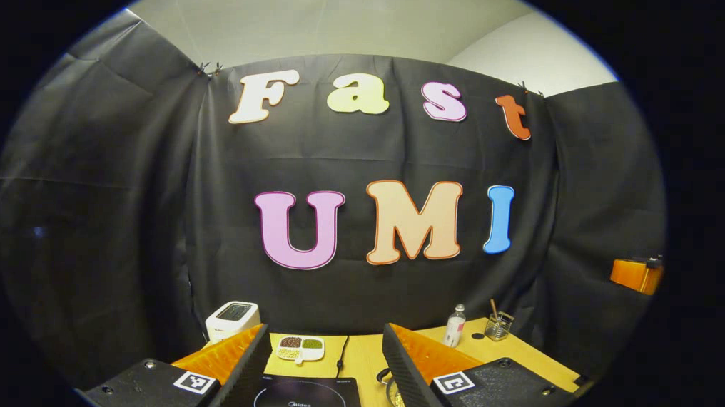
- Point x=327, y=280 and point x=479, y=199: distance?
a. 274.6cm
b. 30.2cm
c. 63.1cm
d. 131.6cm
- c
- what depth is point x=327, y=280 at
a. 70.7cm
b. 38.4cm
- a
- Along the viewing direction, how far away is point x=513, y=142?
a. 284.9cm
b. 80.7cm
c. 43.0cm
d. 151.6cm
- b
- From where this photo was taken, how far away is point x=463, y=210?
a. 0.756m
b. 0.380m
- a
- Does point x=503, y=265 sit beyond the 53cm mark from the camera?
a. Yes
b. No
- a
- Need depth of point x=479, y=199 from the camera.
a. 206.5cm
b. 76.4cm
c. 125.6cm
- b
